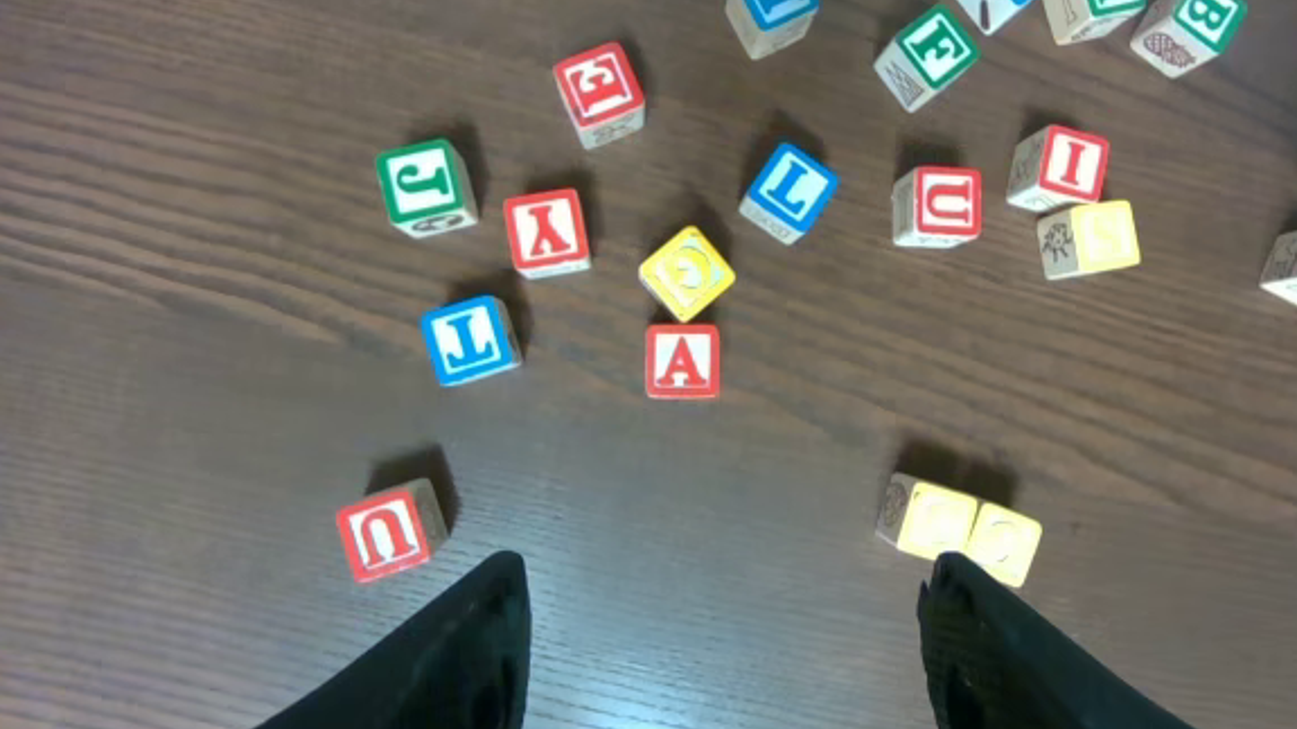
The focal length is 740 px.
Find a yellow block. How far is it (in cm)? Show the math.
Position in the image: (686, 276)
Endpoints: (662, 246), (710, 303)
Size in the image = √((710 - 662)² + (303 - 246)²) = 75 px
Actual size ≈ 3.1 cm
Distance = focal length · actual size / size in the image = 740 · 3.1 / 75 = 30.6 cm
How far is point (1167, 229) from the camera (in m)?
0.365
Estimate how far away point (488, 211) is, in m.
0.327
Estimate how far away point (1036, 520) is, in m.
0.350
